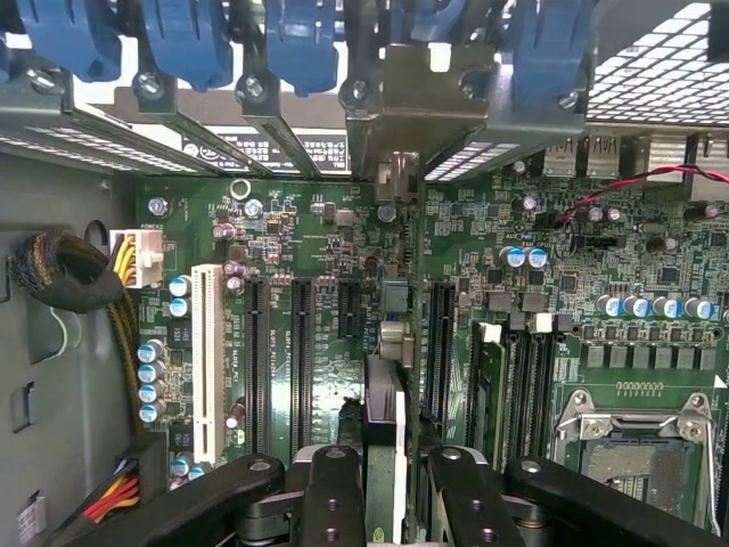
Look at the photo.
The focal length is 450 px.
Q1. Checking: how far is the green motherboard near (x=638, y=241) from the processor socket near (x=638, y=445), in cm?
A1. 9.5cm.

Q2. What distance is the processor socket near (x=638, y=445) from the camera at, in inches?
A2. 8.2in.

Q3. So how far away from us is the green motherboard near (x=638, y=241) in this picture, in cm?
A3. 19.9cm.

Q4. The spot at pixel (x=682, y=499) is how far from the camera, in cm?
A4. 21.1cm.

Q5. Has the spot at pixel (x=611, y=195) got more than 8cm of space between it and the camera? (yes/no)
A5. Yes.

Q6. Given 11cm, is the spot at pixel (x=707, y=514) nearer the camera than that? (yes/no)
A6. No.

